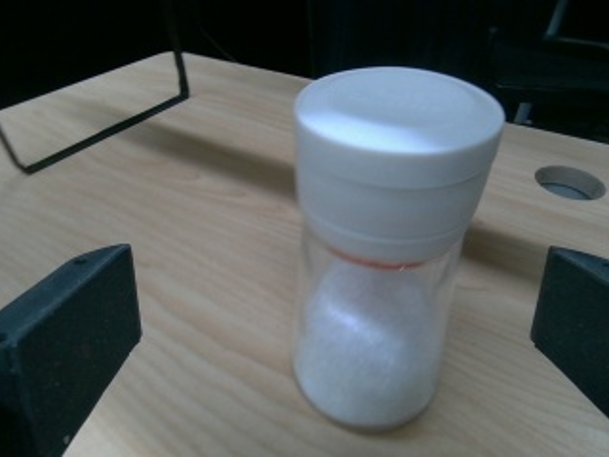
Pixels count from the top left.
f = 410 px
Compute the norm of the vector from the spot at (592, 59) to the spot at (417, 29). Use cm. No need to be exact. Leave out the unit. 100
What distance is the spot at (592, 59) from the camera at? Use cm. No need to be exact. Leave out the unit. 109
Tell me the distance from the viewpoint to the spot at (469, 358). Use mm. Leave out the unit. 172
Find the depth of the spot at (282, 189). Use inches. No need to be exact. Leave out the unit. 11
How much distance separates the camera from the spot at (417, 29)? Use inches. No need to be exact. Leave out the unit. 76
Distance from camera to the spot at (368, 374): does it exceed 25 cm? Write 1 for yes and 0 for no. 0
